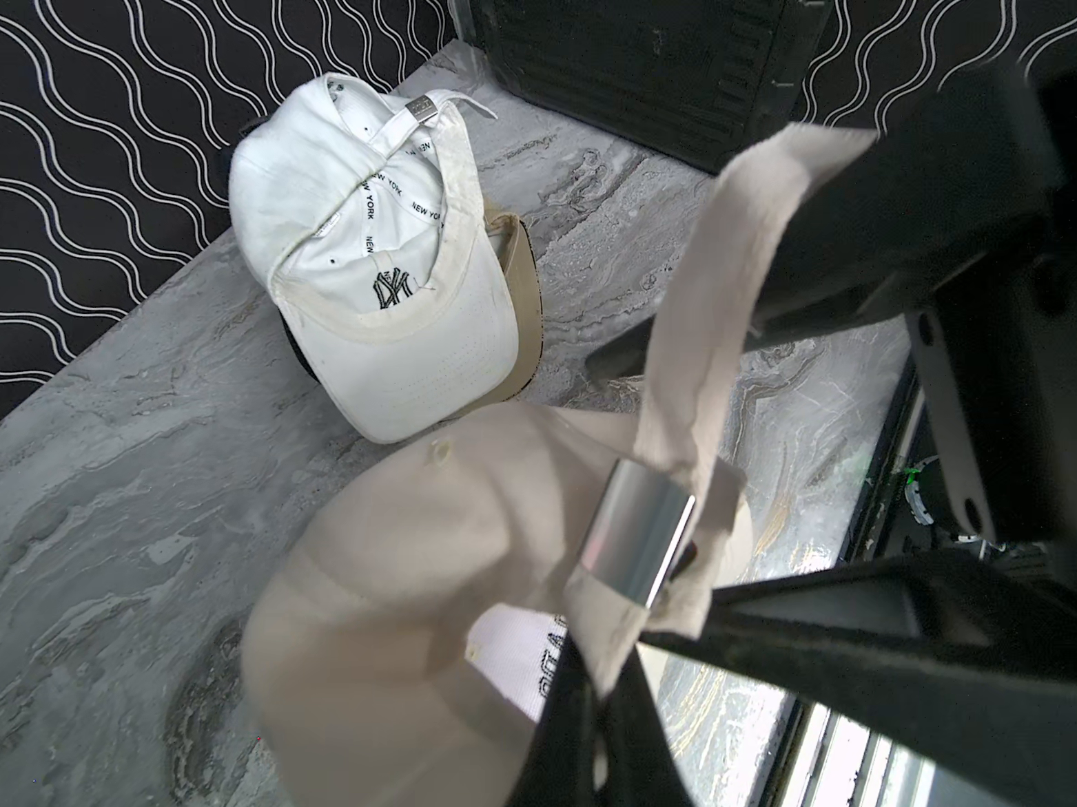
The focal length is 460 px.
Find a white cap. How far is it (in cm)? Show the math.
Pixel: (353, 187)
Edge pixels: (258, 279), (485, 231)
Apparent size = √((485 - 258)² + (279 - 231)²) = 232 px
Real size ≈ 16.5 cm
Distance = focal length · real size / apparent size = 460 · 16.5 / 232 = 32.7 cm
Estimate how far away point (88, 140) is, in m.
0.410
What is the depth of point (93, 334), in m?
0.462
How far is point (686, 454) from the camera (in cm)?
8.5
